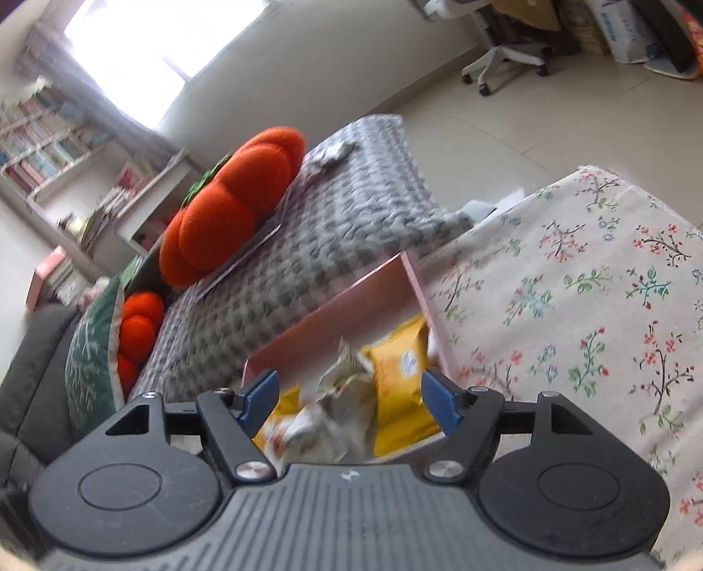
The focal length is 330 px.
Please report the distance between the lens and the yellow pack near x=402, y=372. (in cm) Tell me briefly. Close to 24.6 centimetres.
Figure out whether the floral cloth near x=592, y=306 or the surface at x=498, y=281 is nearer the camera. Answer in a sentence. The floral cloth near x=592, y=306 is nearer the lens.
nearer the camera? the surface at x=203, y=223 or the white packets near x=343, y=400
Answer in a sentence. The white packets near x=343, y=400 are closer to the camera.
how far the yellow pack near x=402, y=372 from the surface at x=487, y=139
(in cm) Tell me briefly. About 114.6 centimetres apart.
